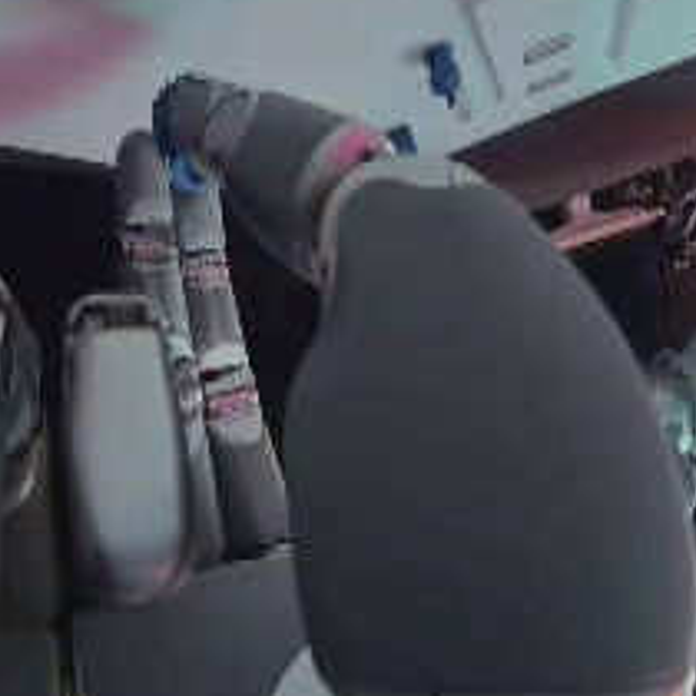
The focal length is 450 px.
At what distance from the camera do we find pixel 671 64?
0.734 ft

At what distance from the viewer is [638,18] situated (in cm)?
15.9

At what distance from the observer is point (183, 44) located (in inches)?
4.85

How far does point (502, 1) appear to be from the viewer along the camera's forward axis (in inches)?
5.19

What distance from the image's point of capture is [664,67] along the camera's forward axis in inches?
9.02

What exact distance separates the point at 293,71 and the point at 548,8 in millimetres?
101

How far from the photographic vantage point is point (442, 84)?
0.553ft

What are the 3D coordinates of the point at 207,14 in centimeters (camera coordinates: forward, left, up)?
(11.4, 4.1, 8.0)

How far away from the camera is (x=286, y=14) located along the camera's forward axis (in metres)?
0.12

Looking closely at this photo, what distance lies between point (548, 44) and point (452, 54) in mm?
45

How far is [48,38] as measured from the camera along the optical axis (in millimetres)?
96

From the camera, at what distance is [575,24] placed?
0.15 meters

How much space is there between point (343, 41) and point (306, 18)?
0.02 meters

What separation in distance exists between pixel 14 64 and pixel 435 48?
155mm

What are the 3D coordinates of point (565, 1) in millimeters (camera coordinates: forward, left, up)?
(137, -84, 101)

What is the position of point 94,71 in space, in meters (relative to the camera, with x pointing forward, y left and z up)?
(0.119, 0.082, 0.072)
